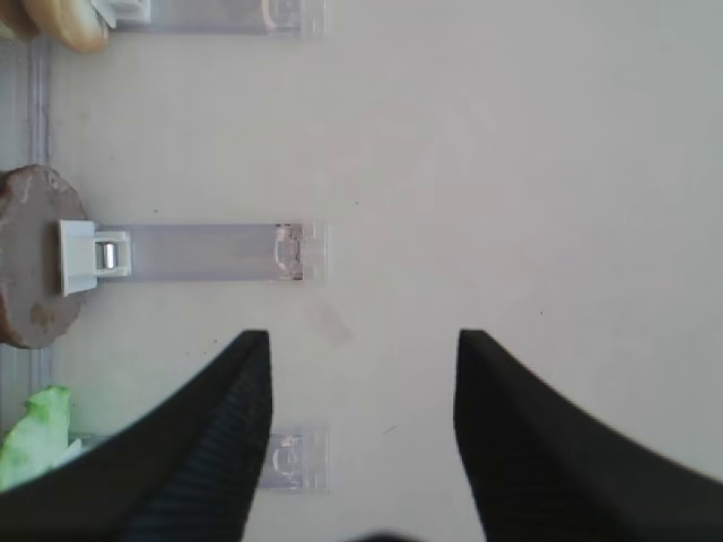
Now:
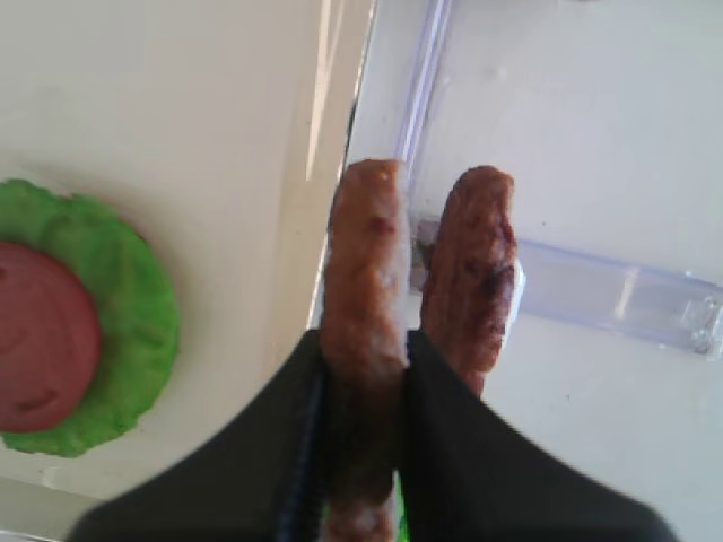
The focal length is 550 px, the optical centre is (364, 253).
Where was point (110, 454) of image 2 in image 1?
out of view
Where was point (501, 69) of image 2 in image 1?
[86, 107]
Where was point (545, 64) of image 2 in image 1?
[116, 97]
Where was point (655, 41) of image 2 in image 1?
[188, 66]
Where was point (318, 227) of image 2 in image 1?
out of view
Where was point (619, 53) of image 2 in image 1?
[166, 80]
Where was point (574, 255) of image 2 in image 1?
[185, 228]
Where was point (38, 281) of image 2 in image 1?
out of view
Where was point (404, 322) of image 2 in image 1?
moved
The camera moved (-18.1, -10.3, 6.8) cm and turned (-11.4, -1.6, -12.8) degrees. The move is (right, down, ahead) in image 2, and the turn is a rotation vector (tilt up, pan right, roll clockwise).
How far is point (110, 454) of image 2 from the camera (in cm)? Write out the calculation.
Same point in image 1: out of view, so can't triangulate
Depth ~ 28.1 cm
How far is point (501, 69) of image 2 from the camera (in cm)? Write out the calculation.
Same point in image 1: (86, 107)
Lens distortion: small
Corrected for the turn = (86, 107) rotated by (11.4, 1.6, 12.8) degrees = (136, -78)
Disparity in x = 136 - 501 = -365 px
Pixels from centre = 136 - 364 = -228 px
Depth = (focal length * move right - pixels from centre * move ahead) / disparity = (550 * (-18.1) - (-228) * 6.8) / (-365) = (-9955 - (-1550.4)) / (-365) = -8404.6 / (-365) = 23.0 cm
